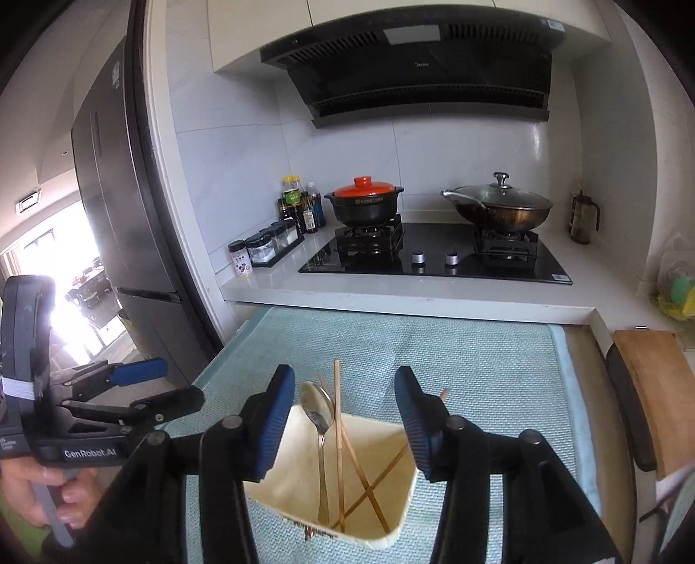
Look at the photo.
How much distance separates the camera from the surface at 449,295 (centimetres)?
54.5 cm

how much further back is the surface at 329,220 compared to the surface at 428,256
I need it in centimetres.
44.4 cm

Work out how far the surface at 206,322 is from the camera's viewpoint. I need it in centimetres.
81.0 cm

